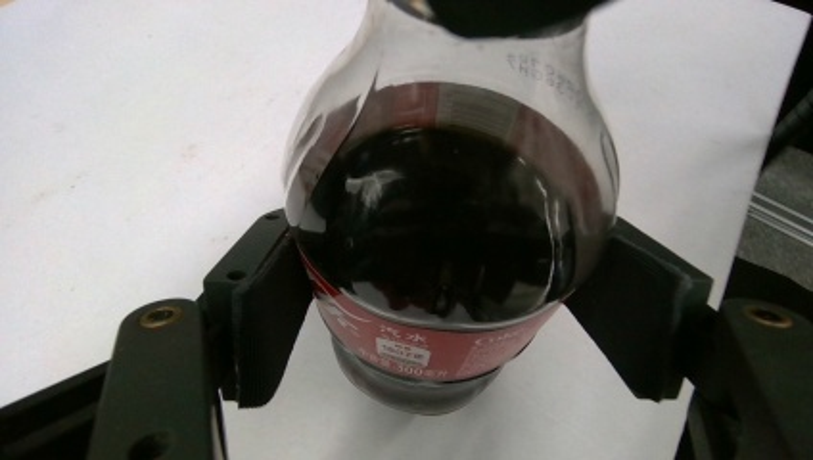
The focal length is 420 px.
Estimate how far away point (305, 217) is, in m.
0.077
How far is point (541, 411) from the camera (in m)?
0.175
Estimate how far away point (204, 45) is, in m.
0.290
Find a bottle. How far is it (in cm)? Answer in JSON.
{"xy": [449, 177], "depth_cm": 6.7}
